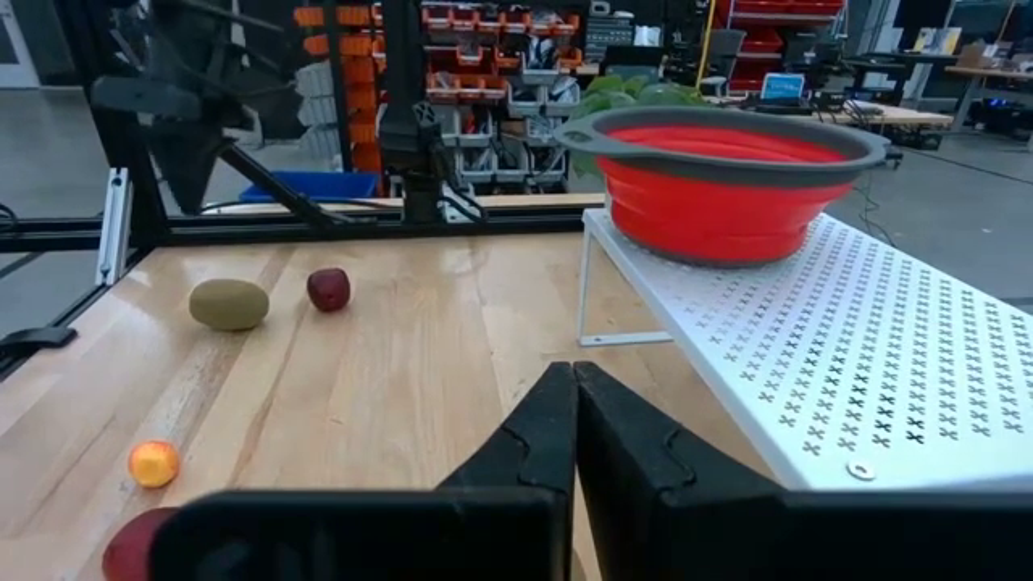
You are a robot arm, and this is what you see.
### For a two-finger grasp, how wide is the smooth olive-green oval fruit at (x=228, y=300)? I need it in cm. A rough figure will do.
5 centimeters

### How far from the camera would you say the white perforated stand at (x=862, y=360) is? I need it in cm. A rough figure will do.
26 centimeters

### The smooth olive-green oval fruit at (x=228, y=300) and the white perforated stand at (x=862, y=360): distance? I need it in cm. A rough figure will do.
52 centimeters

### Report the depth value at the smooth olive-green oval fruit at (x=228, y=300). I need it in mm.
501 millimeters

